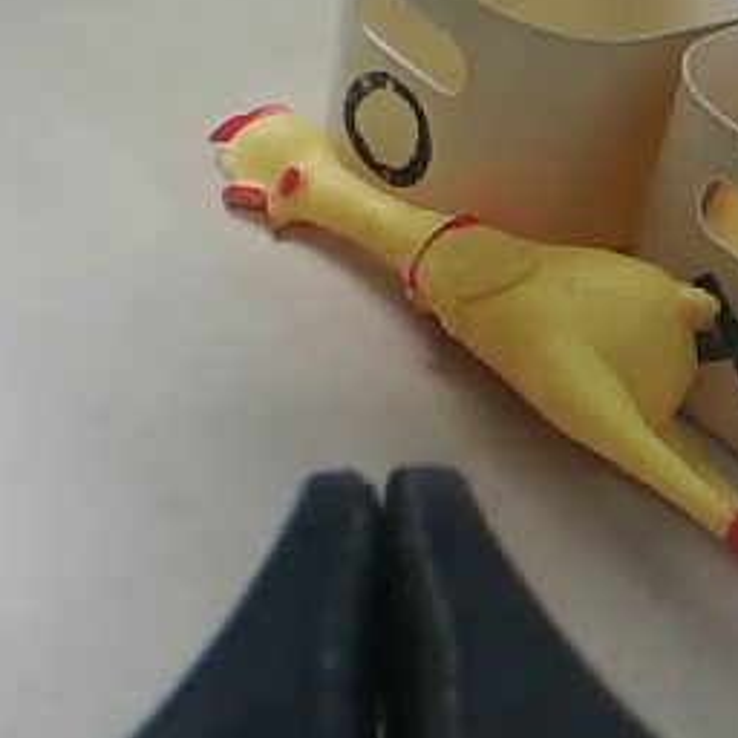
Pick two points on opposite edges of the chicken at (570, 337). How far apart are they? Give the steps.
Physical size: about 7.2 cm
Edges: (528, 398), (627, 256)
Size in the image = sqrt((627 - 528)^2 + (398 - 256)^2) = 173 px
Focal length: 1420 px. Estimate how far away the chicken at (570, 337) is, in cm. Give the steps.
Distance from the camera = focal length * physical size / size in the image = 1420 * 7.2 / 173 = 59.1 cm
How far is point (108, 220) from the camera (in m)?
0.670
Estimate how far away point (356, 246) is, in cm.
68.4
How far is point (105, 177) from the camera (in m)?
0.698
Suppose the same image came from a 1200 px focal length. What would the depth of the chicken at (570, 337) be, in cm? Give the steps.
Distance from the camera = focal length * physical size / size in the image = 1200 * 7.2 / 173 = 49.9 cm
